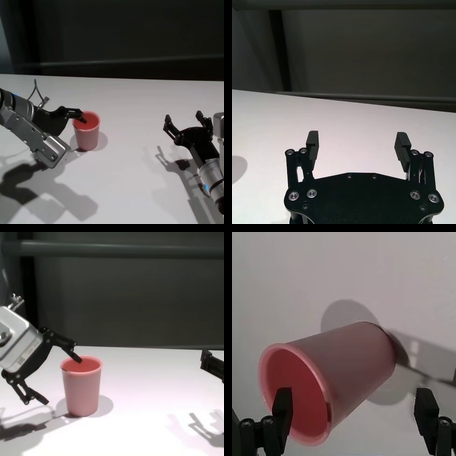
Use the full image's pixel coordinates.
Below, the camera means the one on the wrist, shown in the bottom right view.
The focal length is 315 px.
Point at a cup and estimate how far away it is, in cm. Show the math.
Location: (345, 370)
Endpoints: (296, 341), (357, 404)
Apparent span = sqrt((357 - 296)^2 + (404 - 341)^2) = 88 px
Actual span ≈ 5.5 cm
Distance from the camera = focal length * actual span / apparent span = 315 * 5.5 / 88 = 19.7 cm
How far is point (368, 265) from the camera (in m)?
0.232
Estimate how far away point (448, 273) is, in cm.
19.2
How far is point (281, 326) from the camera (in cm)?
32.6
